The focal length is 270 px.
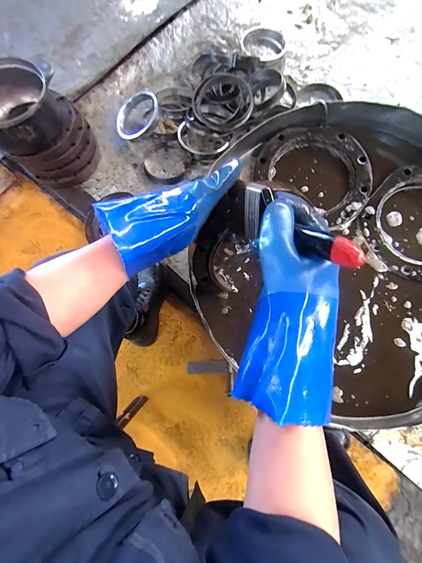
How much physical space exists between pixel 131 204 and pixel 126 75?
0.995 metres

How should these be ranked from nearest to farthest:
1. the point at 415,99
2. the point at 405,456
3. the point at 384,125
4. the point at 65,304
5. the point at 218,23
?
the point at 65,304 < the point at 384,125 < the point at 405,456 < the point at 415,99 < the point at 218,23

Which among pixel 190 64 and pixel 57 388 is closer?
pixel 57 388

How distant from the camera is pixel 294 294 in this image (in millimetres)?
268

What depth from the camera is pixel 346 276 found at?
48.8cm

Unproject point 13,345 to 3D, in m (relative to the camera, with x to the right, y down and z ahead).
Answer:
(-0.208, 0.068, 0.288)

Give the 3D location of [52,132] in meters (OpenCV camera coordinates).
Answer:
(-0.452, -0.425, 0.776)

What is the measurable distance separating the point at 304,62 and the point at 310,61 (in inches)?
0.98

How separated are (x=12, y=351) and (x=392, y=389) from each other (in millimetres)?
544

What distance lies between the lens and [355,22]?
1.048 metres

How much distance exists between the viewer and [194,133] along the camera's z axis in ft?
3.079

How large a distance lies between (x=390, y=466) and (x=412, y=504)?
0.094 m

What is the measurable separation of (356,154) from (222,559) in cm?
63.7

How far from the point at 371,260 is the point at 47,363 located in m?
0.535

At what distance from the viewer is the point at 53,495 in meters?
0.214

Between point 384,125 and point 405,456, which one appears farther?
point 405,456

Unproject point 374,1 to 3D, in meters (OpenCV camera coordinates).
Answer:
(0.635, -1.091, 1.062)

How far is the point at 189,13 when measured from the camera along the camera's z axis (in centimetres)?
104.8

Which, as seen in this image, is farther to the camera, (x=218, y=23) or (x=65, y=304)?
(x=218, y=23)

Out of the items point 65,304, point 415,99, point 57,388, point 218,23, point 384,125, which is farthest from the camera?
point 218,23

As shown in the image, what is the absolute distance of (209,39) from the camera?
105.6 centimetres

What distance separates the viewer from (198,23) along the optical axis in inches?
41.23

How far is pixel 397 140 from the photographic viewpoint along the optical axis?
547 millimetres
